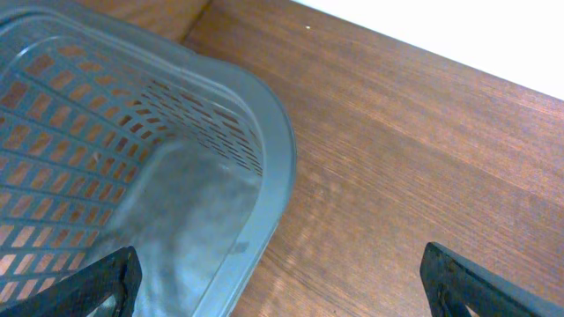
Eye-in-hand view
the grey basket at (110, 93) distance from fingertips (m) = 0.327
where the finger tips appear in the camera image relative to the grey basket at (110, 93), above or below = below
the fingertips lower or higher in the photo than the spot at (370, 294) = higher
